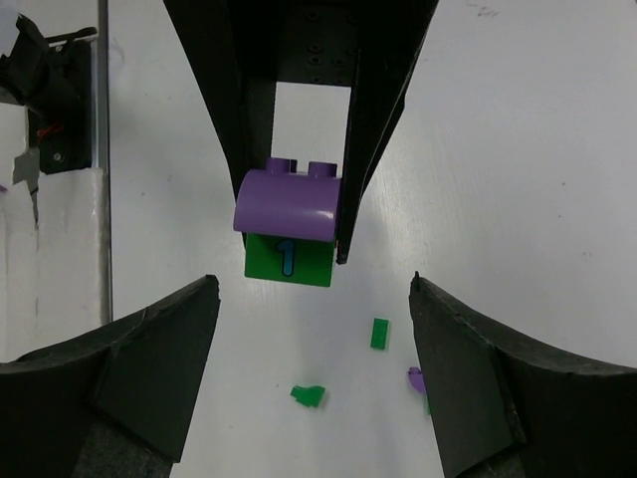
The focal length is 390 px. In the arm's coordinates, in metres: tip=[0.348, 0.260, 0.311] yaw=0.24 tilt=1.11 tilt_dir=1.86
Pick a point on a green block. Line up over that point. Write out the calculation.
Green block: at (289, 261)
Spot straight below the gripper: (312, 285)
Offset right in the image ≈ -0.007 m
Offset up in the image ≈ 0.007 m
Image right, in the arm's axes = (cos(yaw), sin(yaw)) = (cos(0.24), sin(0.24)) = (0.971, 0.238)
Image up, in the arm's axes = (-sin(yaw), cos(yaw)) = (-0.238, 0.971)
Move = offset right * image right + offset up * image up = -0.007 * (0.971, 0.238) + 0.007 * (-0.238, 0.971) = (-0.008, 0.005) m
Goal = tip + move = (0.348, 0.260) + (-0.008, 0.005) = (0.340, 0.265) m
Distance to move = sqrt((-0.008)^2 + 0.005^2) = 0.009 m
Lined up to begin with (within 0.02 m)? 0.009 < 0.02, so yes
